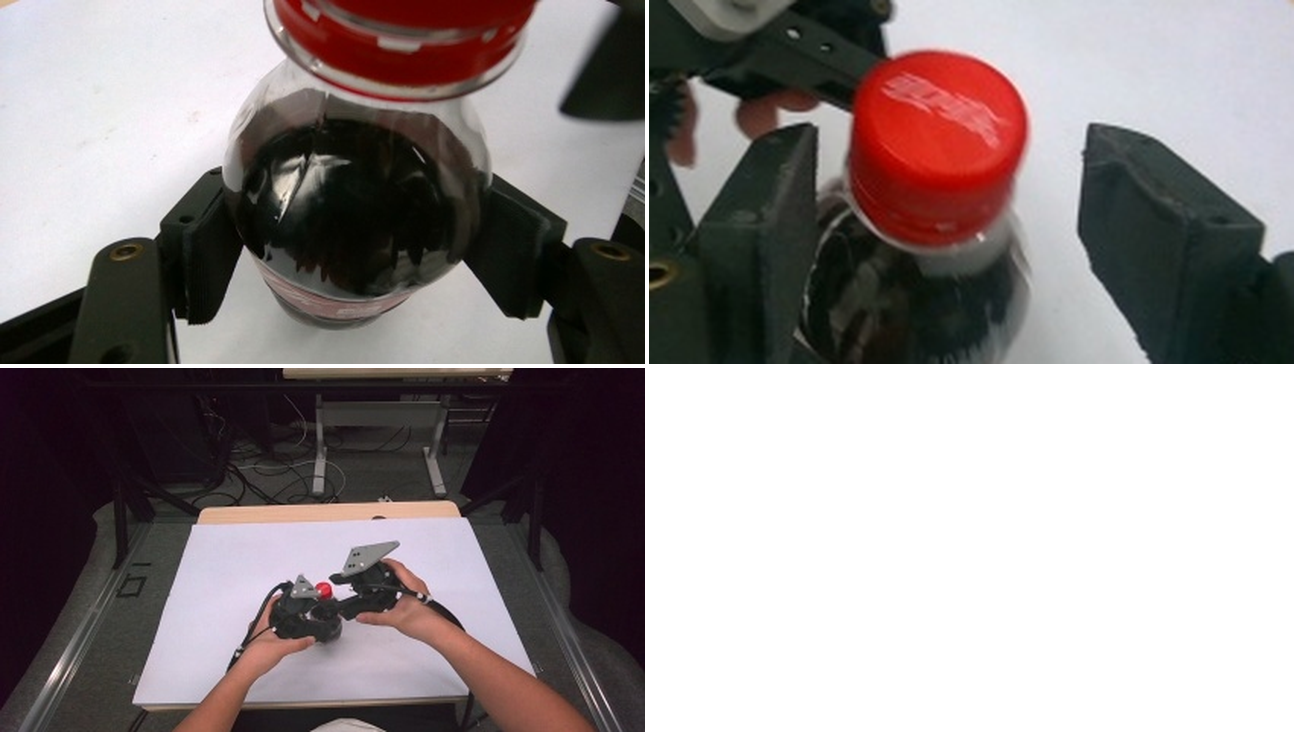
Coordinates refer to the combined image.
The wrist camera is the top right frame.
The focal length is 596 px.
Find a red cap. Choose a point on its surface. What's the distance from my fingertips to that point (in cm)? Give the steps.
Where the fingertips would meet: at (943, 168), depth ≈ 11.2 cm
Red cap: at (937, 140), depth ≈ 8.3 cm
Forward = object depth - fingertip depth = 8.3 - 11.2 = -2.9 cm
Right of the fingertips ≈ -0.3 cm
Down from the fingertips ≈ -0.5 cm
Total distance = sqrt(forward^2 + right^2 + down^2) = sqrt((-2.9)^2 + (-0.3)^2 + (-0.5)^2) = 3.0 cm
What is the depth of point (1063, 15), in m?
0.392
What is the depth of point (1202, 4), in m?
0.409
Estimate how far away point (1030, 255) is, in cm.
29.3
